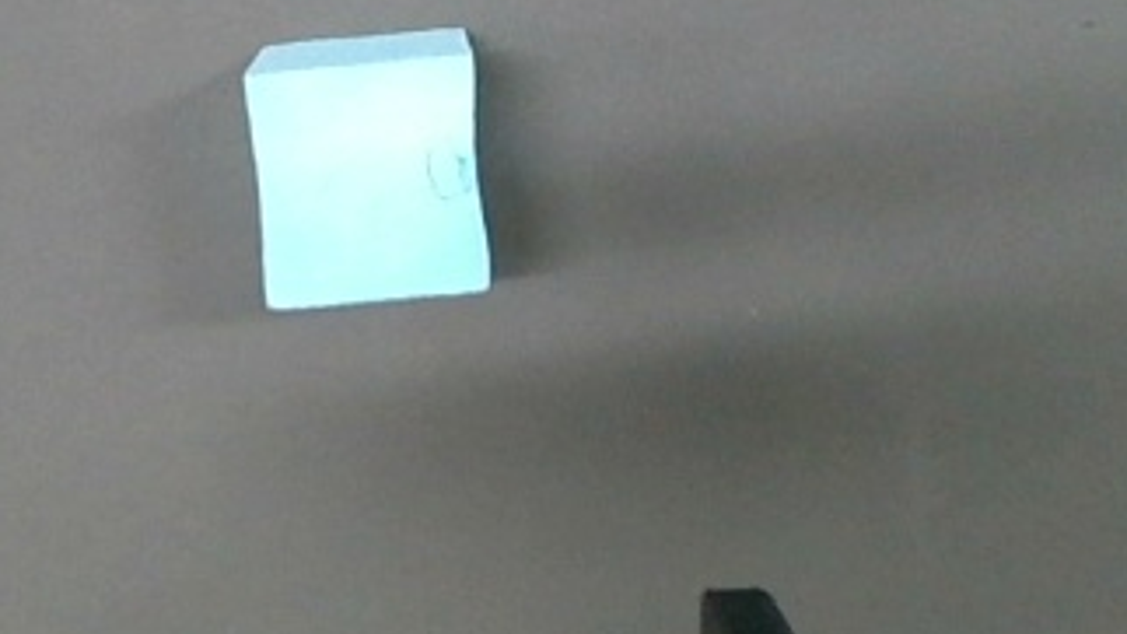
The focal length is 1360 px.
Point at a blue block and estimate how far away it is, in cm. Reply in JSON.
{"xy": [365, 120], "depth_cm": 33.6}
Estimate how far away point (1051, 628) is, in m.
0.427
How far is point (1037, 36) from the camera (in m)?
0.390
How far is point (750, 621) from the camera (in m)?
0.140
